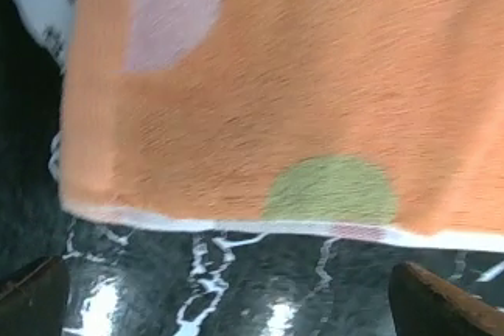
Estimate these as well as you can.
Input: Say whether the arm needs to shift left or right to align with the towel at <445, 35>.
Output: Right for the towel at <445, 35>.
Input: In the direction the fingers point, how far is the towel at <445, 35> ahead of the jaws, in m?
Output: That'd be 0.063 m.
